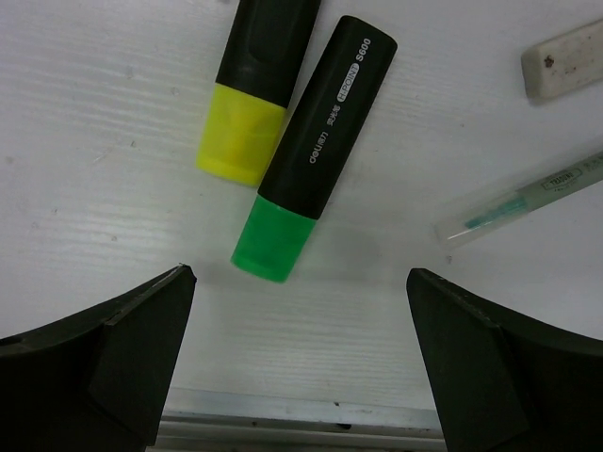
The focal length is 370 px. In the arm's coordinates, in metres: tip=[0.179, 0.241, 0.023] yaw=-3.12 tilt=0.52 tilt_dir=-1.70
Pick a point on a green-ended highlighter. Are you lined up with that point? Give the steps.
Green-ended highlighter: at (335, 103)
Going straight down, the gripper lands at: (296, 266)
Error right in the picture ≈ 0.014 m
Error up in the picture ≈ 0.066 m
Picture right, in the arm's axes = (cos(yaw), sin(yaw)) = (cos(-3.12), sin(-3.12)) = (-1.000, -0.022)
Picture up, in the arm's axes = (-sin(yaw), cos(yaw)) = (0.022, -1.000)
Move = error right × picture right + error up × picture up = 0.014 × (-1.000, -0.022) + 0.066 × (0.022, -1.000) = (-0.013, -0.066) m
Target = tip + move = (0.179, 0.241) + (-0.013, -0.066) = (0.166, 0.175) m
Length of the move = √((-0.013)² + (-0.066)²) = 0.067 m
Lined up (within 0.02 m)? 0.067 ≥ 0.02, so no
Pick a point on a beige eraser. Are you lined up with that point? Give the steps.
Beige eraser: at (563, 63)
Going straight down, the gripper lands at: (296, 266)
Error right in the picture ≈ 0.103 m
Error up in the picture ≈ 0.080 m
Picture right, in the arm's axes = (cos(yaw), sin(yaw)) = (cos(-3.12), sin(-3.12)) = (-1.000, -0.022)
Picture up, in the arm's axes = (-sin(yaw), cos(yaw)) = (0.022, -1.000)
Move = error right × picture right + error up × picture up = 0.103 × (-1.000, -0.022) + 0.080 × (0.022, -1.000) = (-0.101, -0.082) m
Target = tip + move = (0.179, 0.241) + (-0.101, -0.082) = (0.078, 0.159) m
Length of the move = √((-0.101)² + (-0.082)²) = 0.130 m
Lined up (within 0.02 m)? 0.130 ≥ 0.02, so no
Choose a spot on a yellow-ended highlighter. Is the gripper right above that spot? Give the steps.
Yellow-ended highlighter: at (270, 32)
Going straight down, the gripper lands at: (296, 266)
Error right in the picture ≈ -0.008 m
Error up in the picture ≈ 0.089 m
Picture right, in the arm's axes = (cos(yaw), sin(yaw)) = (cos(-3.12), sin(-3.12)) = (-1.000, -0.022)
Picture up, in the arm's axes = (-sin(yaw), cos(yaw)) = (0.022, -1.000)
Move = error right × picture right + error up × picture up = -0.008 × (-1.000, -0.022) + 0.089 × (0.022, -1.000) = (0.010, -0.089) m
Target = tip + move = (0.179, 0.241) + (0.010, -0.089) = (0.189, 0.152) m
Length of the move = √(0.010² + (-0.089)²) = 0.090 m
Lined up (within 0.02 m)? 0.090 ≥ 0.02, so no
